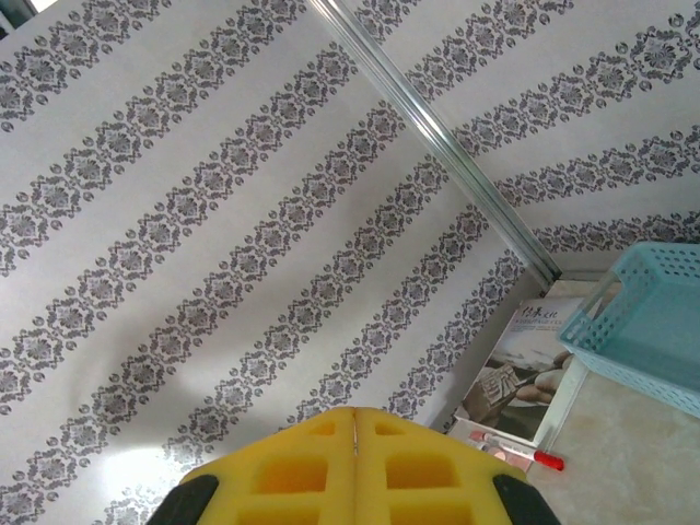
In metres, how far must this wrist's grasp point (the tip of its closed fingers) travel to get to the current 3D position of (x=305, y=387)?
0.700

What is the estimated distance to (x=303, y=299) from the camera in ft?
2.500

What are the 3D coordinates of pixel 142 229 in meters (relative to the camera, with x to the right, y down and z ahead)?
(-0.323, -0.059, 0.666)

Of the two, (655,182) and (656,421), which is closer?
(656,421)

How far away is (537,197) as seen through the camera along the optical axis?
0.798m

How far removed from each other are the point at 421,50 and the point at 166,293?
57.5 centimetres

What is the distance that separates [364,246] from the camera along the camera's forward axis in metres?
0.801

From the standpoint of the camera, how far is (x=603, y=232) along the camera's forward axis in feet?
2.466

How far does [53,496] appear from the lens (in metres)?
0.632

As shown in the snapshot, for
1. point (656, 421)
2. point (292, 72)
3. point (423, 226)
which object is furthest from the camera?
point (423, 226)

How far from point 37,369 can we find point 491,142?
0.814 meters

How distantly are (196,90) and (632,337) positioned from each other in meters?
0.782

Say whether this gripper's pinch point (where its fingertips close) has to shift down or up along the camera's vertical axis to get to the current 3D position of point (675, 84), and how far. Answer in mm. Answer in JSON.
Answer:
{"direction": "up", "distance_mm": 246}

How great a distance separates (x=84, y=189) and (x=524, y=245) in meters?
0.809

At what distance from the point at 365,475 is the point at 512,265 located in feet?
3.028

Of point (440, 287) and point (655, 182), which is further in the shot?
point (440, 287)

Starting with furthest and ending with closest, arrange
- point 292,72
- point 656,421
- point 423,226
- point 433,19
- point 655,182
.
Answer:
1. point 423,226
2. point 292,72
3. point 433,19
4. point 655,182
5. point 656,421

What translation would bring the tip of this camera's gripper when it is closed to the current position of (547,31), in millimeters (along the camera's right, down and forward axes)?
(252, -338, 452)

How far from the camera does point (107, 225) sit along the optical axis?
64.8 centimetres

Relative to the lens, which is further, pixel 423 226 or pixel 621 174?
pixel 423 226

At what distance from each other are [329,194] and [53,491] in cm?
63.2

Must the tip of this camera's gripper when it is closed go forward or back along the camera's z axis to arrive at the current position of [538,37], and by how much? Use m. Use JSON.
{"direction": "forward", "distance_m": 0.466}

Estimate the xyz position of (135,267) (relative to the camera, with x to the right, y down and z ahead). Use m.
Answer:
(-0.334, 0.000, 0.664)

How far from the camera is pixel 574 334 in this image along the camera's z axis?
0.647 metres

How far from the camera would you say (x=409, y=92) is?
31.35 inches

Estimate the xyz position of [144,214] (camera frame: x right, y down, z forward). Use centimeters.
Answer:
(-32.0, -8.1, 66.6)

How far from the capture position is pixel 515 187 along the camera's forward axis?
81.6 cm
